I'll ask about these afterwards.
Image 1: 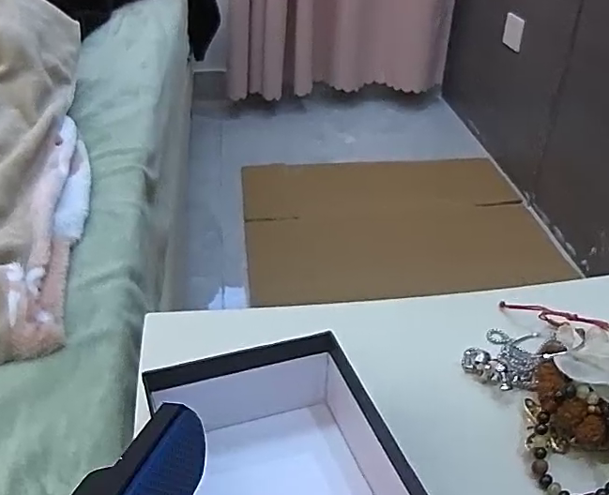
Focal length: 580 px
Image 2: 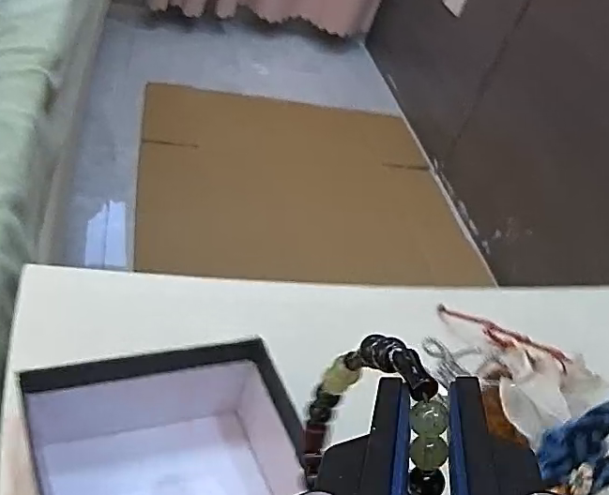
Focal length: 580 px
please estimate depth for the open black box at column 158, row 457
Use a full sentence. The open black box at column 158, row 457 sits 0.24 m from the camera.
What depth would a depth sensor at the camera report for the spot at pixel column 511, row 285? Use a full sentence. The spot at pixel column 511, row 285 sits 1.07 m from the camera.
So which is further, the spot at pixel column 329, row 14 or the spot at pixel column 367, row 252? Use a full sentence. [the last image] Ranking the spot at pixel column 329, row 14 and the spot at pixel column 367, row 252 by depth, the farther comes out as the spot at pixel column 329, row 14.
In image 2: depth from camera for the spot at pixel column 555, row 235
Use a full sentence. From where the picture was taken, the spot at pixel column 555, row 235 is about 0.96 m away.
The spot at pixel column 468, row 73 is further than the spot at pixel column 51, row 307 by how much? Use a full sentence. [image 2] Seen from the camera, the spot at pixel column 468, row 73 lies further off than the spot at pixel column 51, row 307 by about 0.96 m.
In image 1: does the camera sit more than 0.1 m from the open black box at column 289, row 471 yes
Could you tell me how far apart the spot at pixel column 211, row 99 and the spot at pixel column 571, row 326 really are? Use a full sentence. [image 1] A string stretched from the spot at pixel column 211, row 99 to the spot at pixel column 571, row 326 would measure 1.56 m.
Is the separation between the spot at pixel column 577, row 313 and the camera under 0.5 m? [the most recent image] yes
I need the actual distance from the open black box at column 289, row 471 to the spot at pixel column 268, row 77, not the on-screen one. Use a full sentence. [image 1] The actual distance between the open black box at column 289, row 471 and the spot at pixel column 268, row 77 is close to 1.50 m.
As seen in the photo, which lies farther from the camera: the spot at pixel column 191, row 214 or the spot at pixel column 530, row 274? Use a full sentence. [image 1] Of the pair the spot at pixel column 191, row 214 and the spot at pixel column 530, row 274, the one farther out is the spot at pixel column 191, row 214.
